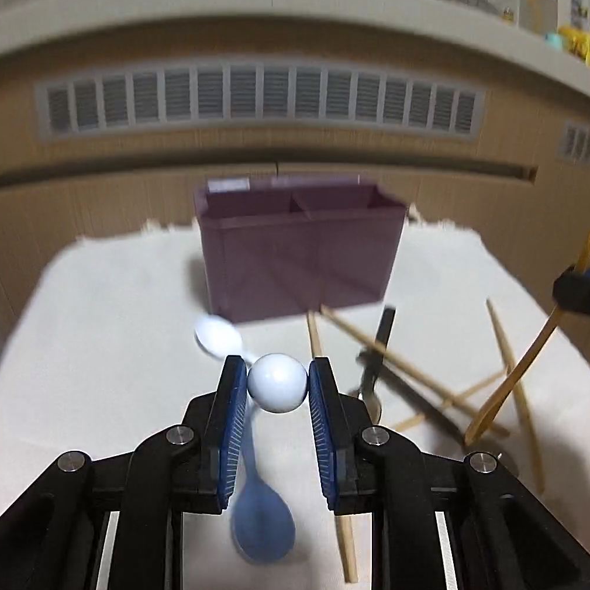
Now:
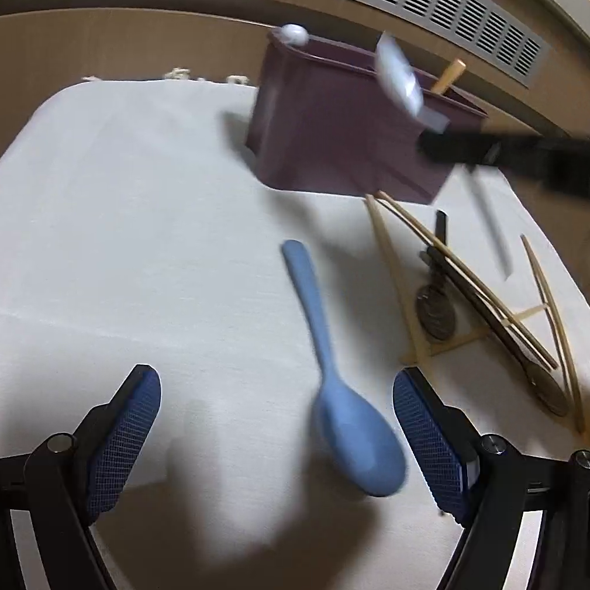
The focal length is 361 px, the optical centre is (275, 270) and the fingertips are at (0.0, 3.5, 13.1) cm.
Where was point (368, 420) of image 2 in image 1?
[274, 506]
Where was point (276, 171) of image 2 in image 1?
[226, 308]
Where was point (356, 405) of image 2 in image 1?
[267, 496]
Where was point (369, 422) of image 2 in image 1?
[274, 507]
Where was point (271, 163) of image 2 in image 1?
[219, 303]
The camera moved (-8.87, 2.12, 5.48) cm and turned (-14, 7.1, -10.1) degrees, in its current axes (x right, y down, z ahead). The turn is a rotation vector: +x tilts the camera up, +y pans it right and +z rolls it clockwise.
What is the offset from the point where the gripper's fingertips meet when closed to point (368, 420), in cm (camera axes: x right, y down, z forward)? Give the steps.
Match in image 1: (274, 506)
Lens distortion: too large to triangulate
Depth: about 14.8 cm
Right of the camera: about 4.2 cm
Down from the camera: about 6.8 cm
Offset = (right, down, depth) - fingertips = (4.2, 6.8, 14.8) - (0.0, 3.5, 13.1) = (4.2, 3.3, 1.7) cm
Between the fingers? no
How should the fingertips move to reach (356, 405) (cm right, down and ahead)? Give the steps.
Match in image 1: (267, 496)
Lens distortion: too large to triangulate
Depth: about 15.5 cm
Right of the camera: about 3.7 cm
Down from the camera: about 6.2 cm
Offset = (right, down, depth) - fingertips = (3.7, 6.2, 15.5) - (0.0, 3.5, 13.1) = (3.7, 2.7, 2.4) cm
Between the fingers? no
